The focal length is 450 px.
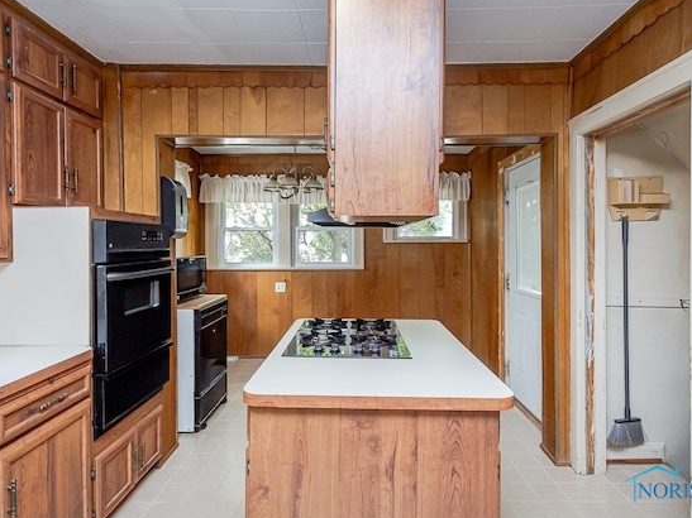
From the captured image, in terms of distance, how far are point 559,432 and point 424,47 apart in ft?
7.80

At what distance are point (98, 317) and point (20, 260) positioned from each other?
0.42m

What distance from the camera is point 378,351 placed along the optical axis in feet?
6.62

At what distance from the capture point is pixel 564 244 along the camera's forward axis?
265 cm

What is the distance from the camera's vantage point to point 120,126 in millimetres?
2757

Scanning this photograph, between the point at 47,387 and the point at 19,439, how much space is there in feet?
0.62

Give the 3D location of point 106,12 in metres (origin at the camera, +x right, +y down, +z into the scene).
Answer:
(-1.10, -1.14, 2.13)

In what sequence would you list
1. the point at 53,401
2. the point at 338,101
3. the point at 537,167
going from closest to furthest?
the point at 338,101
the point at 53,401
the point at 537,167

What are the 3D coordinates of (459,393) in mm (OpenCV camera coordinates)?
(371, 438, 1467)

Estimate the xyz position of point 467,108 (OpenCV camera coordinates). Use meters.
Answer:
(0.73, -0.91, 2.70)

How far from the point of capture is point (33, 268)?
205 cm

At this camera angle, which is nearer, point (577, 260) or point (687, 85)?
point (687, 85)

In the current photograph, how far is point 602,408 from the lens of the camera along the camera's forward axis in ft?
8.45

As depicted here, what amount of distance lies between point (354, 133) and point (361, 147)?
5 centimetres

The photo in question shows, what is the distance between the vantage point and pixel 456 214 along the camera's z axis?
16.2 feet

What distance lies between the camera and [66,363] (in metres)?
1.85

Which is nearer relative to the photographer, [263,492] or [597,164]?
[263,492]

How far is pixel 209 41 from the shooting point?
2.41m

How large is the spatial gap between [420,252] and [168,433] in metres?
3.02

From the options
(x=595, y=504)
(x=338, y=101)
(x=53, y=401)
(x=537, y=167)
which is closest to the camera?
(x=338, y=101)

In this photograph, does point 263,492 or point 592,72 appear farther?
point 592,72

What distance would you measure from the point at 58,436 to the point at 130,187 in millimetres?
1486

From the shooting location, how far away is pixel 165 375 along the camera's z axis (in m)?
2.63
